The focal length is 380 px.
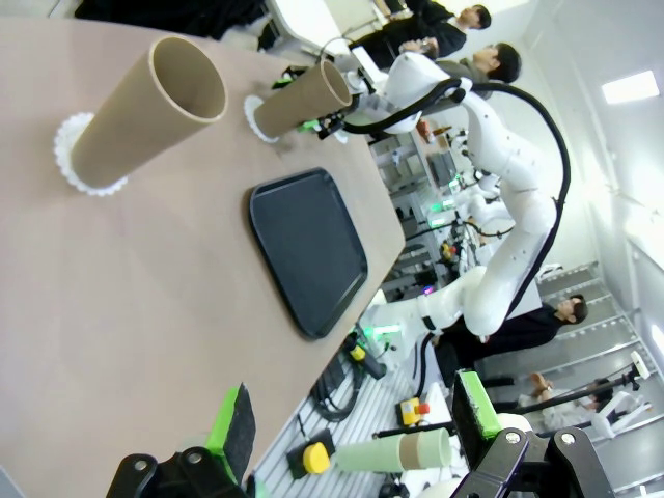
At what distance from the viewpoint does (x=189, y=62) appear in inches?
10.85

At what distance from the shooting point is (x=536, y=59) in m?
4.077

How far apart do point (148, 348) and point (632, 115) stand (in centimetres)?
399.6

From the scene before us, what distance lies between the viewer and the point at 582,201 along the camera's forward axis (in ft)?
13.136

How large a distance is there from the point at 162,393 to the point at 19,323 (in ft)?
0.569

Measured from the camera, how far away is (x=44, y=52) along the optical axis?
0.297m

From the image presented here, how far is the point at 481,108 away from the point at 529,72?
491.6 cm

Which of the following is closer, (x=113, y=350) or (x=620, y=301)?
(x=113, y=350)

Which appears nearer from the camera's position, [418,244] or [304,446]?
[304,446]

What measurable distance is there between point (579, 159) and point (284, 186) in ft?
15.286

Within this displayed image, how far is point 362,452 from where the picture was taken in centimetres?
74.6

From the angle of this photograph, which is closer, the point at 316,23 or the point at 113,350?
the point at 113,350

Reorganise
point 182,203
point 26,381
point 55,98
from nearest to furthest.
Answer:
point 26,381, point 55,98, point 182,203

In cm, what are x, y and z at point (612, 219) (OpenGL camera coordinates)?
(319.6, 41.8, -331.9)

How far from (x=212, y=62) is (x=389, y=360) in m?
0.958

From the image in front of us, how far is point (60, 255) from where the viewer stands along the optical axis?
294 millimetres

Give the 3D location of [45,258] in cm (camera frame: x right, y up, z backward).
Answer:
(-25.5, -0.2, -27.7)

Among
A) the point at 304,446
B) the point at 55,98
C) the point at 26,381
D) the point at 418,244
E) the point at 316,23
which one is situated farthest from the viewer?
the point at 418,244

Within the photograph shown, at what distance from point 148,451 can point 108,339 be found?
12.0 centimetres

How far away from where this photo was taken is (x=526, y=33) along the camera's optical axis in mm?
4046

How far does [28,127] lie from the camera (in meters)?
0.276

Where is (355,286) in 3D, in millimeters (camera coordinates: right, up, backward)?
(59, -59, -736)

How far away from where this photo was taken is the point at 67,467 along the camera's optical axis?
23.0 centimetres
